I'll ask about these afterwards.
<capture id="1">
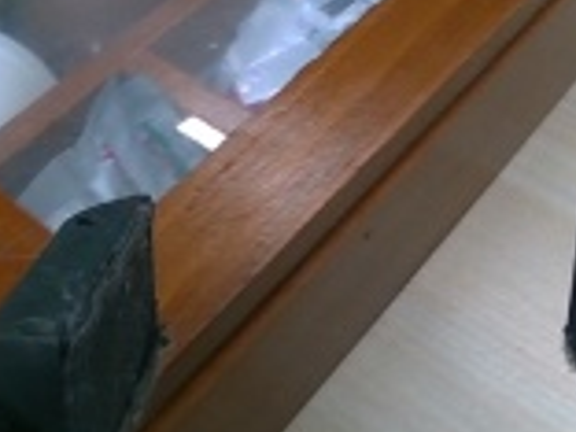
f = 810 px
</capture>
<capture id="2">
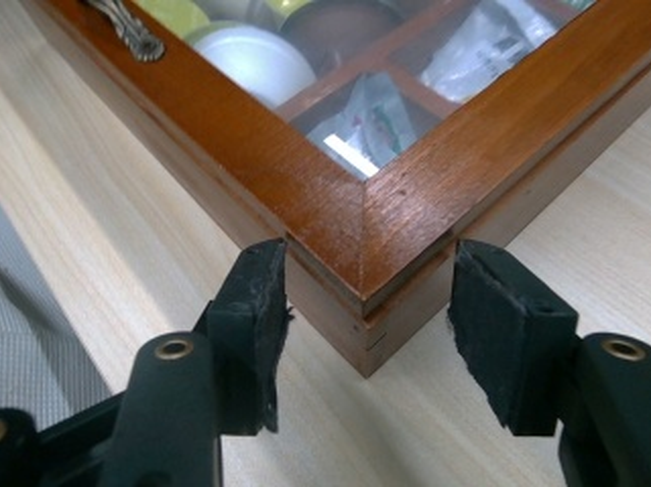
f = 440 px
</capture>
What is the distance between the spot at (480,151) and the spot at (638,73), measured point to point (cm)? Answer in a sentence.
The real-world distance between the spot at (480,151) and the spot at (638,73) is approximately 6.2 cm.
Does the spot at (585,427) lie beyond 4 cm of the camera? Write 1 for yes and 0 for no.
1
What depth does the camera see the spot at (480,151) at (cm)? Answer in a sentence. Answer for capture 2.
From where the picture was taken, the spot at (480,151) is about 10.9 cm away.
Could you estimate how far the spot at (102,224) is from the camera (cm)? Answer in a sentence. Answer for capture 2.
From where the picture was taken, the spot at (102,224) is about 18.1 cm away.
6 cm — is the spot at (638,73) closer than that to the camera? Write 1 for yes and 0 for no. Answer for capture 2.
0
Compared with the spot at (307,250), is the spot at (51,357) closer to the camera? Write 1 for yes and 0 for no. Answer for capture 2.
0
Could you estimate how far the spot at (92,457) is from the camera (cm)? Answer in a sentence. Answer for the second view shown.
The range from the camera to the spot at (92,457) is 6.1 cm.
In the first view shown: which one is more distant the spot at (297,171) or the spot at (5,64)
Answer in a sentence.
Depth comparison of the spot at (297,171) and the spot at (5,64): the farther is the spot at (5,64).
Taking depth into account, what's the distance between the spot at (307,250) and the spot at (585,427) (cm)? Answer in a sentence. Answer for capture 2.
The real-world distance between the spot at (307,250) and the spot at (585,427) is approximately 5.8 cm.
